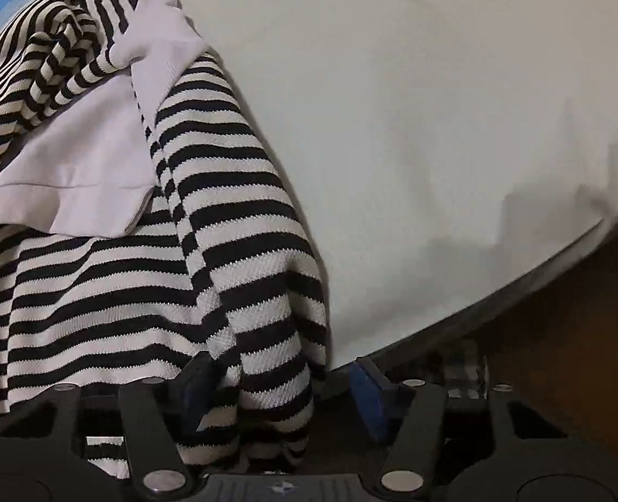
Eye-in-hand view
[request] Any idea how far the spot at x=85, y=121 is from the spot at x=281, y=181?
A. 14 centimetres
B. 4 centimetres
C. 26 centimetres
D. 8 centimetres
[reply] A
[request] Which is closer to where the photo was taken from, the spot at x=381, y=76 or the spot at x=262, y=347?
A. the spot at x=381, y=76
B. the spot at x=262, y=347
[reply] B
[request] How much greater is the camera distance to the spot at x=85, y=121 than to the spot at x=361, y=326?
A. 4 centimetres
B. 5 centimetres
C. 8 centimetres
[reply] B
